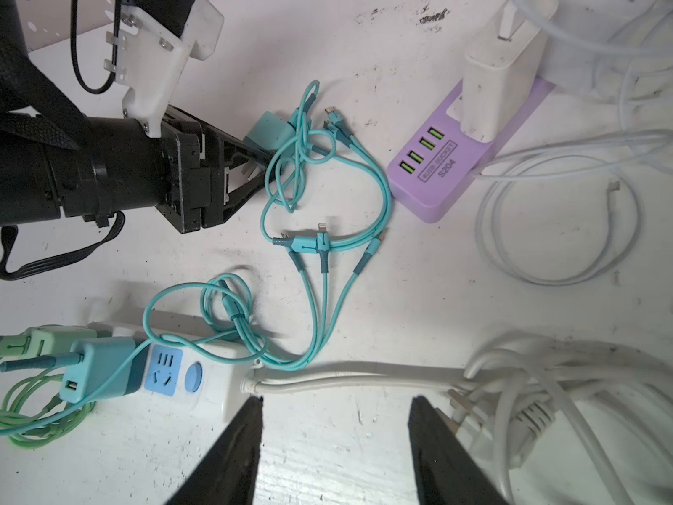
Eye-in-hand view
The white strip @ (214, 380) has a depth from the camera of nine inches.
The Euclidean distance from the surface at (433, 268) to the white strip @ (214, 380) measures seven inches.
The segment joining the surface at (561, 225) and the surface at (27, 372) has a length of twenty-two inches.
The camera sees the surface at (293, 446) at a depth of nine inches.
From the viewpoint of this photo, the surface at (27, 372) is thirteen inches away.
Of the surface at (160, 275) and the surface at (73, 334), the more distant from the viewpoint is the surface at (160, 275).
